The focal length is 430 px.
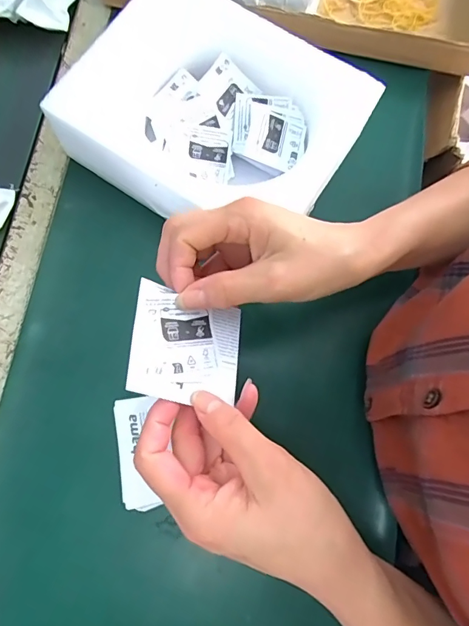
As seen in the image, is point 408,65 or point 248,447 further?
point 408,65

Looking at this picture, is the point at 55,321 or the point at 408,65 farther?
the point at 408,65

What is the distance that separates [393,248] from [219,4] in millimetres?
275

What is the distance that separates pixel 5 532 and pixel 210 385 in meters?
0.236

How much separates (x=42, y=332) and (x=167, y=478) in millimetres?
209

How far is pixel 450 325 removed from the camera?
0.902 feet

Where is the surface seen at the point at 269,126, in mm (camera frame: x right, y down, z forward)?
(29, -168, 386)

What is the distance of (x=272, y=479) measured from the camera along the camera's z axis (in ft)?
0.759

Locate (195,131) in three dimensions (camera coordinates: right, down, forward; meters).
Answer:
(-0.038, -0.166, 0.386)

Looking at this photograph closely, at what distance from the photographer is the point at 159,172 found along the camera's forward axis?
1.268ft

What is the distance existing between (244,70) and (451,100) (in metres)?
0.233

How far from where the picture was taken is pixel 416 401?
278 millimetres

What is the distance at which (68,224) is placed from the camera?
1.323 feet

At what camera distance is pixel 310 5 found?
42.0cm

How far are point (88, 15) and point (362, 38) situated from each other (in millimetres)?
293

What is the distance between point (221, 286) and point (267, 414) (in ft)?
0.770

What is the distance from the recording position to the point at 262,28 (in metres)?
0.375

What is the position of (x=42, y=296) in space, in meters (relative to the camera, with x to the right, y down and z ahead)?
(-0.180, -0.016, 0.386)

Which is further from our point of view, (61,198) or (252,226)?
(61,198)

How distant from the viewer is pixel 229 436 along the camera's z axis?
0.796 feet

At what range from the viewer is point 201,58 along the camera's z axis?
1.276 feet

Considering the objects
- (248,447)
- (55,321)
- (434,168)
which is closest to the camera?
(248,447)

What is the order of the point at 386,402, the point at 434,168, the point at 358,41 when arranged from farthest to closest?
the point at 434,168
the point at 358,41
the point at 386,402
